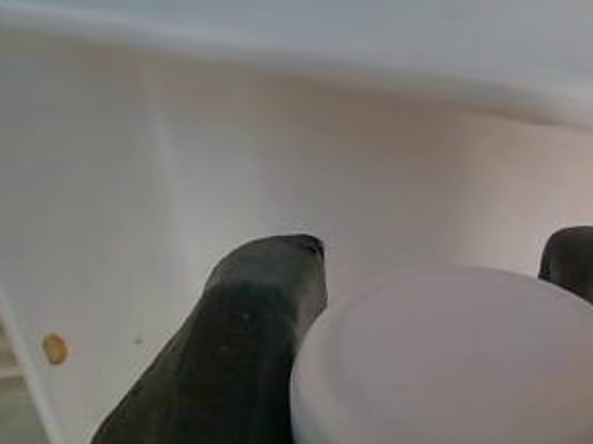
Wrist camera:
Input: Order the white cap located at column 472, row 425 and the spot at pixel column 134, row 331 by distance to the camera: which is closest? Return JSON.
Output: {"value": "white cap located at column 472, row 425"}
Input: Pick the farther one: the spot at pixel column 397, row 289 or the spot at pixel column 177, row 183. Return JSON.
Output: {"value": "spot at pixel column 177, row 183"}
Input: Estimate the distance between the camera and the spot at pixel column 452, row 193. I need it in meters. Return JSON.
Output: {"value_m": 0.242}
